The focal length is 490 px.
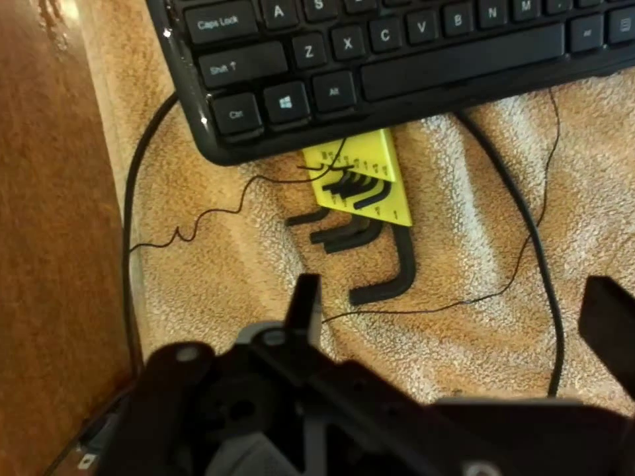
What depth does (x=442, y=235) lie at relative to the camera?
29.0cm

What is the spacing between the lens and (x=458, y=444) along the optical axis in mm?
72

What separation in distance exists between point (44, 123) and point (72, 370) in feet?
0.472

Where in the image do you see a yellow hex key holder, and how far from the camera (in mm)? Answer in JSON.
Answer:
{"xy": [371, 148], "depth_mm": 263}

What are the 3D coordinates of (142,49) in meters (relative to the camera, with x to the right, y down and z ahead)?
(-0.088, -0.095, 0.254)

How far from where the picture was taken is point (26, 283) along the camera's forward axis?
28.7 cm

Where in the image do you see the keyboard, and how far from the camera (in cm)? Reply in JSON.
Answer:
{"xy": [459, 63], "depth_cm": 24.1}

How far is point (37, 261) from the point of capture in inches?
11.18

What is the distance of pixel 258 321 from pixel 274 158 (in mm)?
99

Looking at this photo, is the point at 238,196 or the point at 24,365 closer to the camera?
the point at 238,196

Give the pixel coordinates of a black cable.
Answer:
(536, 245)

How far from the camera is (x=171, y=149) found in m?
0.268

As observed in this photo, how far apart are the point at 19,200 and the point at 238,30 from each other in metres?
0.152

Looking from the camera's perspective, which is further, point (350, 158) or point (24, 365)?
point (24, 365)

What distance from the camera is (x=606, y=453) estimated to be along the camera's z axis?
3.10 inches

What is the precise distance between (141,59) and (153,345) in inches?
6.36

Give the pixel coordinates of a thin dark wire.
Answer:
(433, 310)

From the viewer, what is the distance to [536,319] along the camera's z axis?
0.318m

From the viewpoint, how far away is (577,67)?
0.255 m

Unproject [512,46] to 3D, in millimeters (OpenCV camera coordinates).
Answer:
(101, -99, 243)
